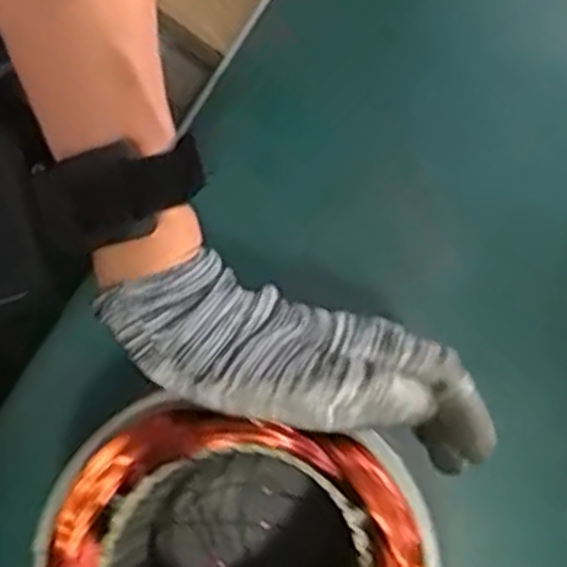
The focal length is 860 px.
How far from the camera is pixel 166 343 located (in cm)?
31.8

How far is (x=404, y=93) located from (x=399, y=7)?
0.059m

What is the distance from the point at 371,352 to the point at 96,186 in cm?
12.1

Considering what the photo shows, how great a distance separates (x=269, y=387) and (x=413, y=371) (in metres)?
0.061

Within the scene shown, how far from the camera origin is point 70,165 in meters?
0.323

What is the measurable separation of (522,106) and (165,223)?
304mm

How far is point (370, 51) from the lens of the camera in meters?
0.540

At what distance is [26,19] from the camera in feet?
1.025

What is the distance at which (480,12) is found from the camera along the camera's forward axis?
0.547 meters

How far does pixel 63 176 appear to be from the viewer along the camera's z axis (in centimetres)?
32.2

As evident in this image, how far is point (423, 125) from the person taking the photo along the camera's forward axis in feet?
1.750

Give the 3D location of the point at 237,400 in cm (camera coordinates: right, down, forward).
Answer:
(-1.7, 4.2, 31.5)

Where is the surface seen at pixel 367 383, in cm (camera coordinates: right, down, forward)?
(3.1, 3.6, 31.6)

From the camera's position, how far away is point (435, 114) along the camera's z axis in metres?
0.536

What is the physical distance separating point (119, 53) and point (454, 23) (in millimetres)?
307

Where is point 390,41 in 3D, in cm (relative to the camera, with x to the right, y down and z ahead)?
(6.9, -15.5, 54.4)

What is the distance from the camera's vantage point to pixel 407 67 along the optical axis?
542mm

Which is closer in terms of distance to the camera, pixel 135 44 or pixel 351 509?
pixel 135 44
